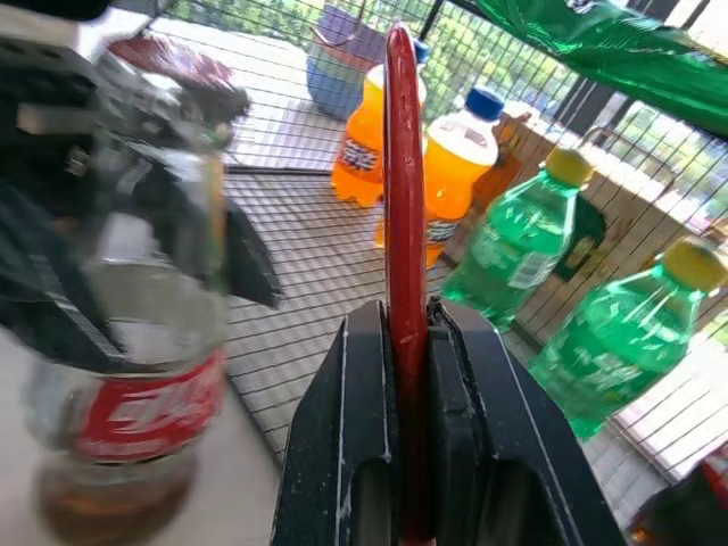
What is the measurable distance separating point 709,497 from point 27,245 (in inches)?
12.40

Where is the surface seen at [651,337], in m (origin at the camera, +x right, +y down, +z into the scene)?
(0.153, 0.034, 0.234)

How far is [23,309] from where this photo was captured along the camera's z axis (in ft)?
0.308

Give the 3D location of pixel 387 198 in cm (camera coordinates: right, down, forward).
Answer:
(0.5, -1.3, 7.9)

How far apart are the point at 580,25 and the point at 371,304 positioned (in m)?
0.137

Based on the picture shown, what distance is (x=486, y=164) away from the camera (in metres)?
0.331

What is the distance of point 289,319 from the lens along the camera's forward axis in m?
0.294

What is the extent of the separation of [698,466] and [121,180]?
12.23 inches

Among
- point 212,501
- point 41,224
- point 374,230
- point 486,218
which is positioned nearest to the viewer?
point 41,224

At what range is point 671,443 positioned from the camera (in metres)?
0.359

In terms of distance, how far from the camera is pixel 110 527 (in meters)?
0.162

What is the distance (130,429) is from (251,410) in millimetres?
113

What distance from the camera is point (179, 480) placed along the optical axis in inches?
6.98

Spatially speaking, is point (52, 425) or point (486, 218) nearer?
point (52, 425)

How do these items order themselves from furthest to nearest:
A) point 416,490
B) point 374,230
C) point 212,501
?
point 374,230 → point 212,501 → point 416,490

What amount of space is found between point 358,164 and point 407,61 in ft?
1.102

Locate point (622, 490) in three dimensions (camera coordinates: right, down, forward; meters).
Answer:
(0.178, 0.149, 0.301)

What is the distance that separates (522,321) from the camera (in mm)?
383

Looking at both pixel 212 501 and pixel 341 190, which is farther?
pixel 341 190

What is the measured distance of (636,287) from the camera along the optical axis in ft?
0.799

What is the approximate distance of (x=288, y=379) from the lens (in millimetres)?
259

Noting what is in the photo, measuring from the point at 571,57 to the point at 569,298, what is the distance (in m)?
0.276

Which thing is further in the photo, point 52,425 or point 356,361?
point 52,425
